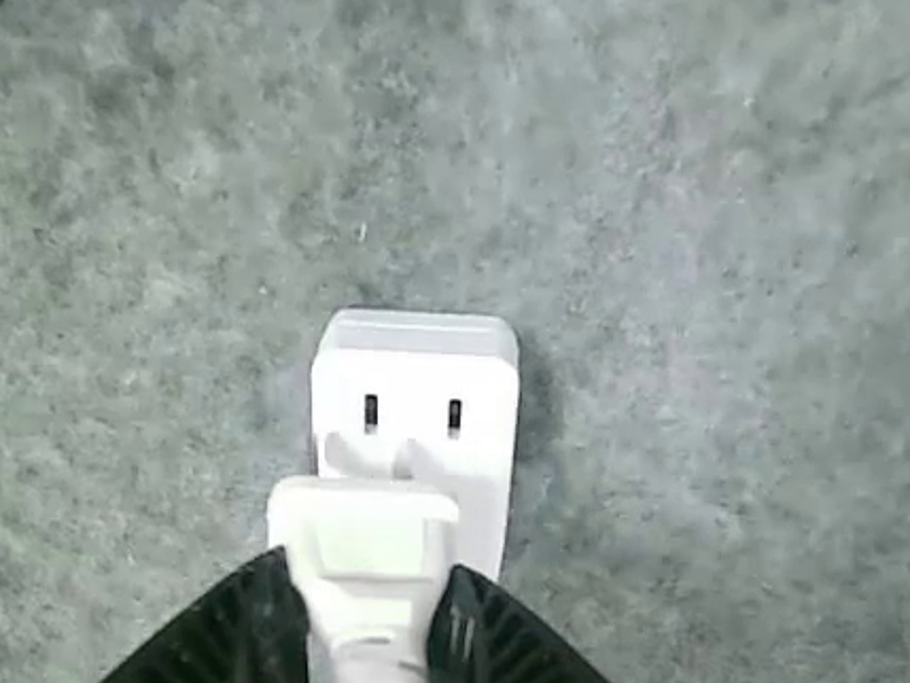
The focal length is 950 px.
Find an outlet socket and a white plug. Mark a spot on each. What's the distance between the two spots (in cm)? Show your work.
Outlet socket: at (412, 368), depth ≈ 13.7 cm
White plug: at (361, 537), depth ≈ 12.6 cm
Difference across the image ≈ 2.4 cm
Depth difference = 13.7 − 12.6 = 1.1 cm
Straight-line distance = √(difference across the image² + depth difference²) = √(2.4² + 1.1²) = 2.6 cm
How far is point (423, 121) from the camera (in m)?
0.140
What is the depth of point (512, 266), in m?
0.149
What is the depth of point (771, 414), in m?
0.158
